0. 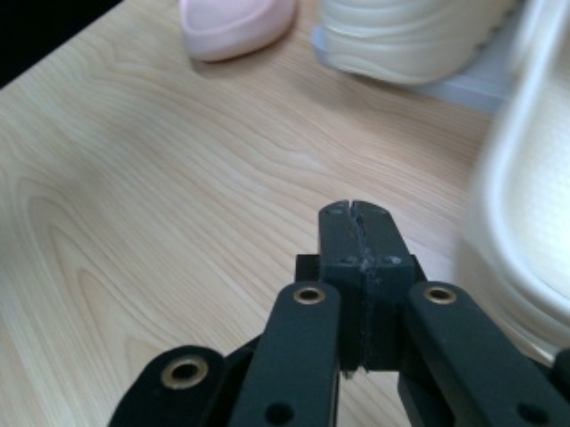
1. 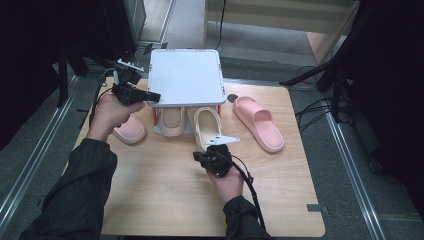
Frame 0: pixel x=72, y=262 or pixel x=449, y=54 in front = pixel x=449, y=54
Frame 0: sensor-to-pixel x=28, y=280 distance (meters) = 0.237
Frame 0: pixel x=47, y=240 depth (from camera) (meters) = 0.250
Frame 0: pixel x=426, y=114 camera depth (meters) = 0.206
